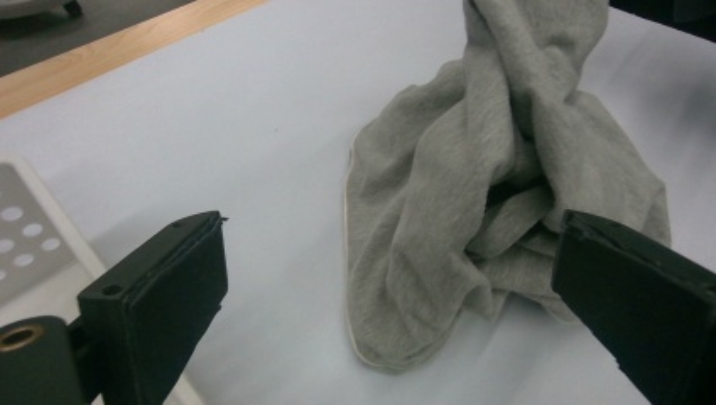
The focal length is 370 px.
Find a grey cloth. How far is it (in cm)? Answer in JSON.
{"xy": [493, 147], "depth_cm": 13.7}
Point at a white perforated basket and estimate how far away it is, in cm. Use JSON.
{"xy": [51, 265], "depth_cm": 22.6}
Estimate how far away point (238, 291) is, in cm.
23.3
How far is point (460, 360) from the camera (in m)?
0.21
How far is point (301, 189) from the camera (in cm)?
28.0
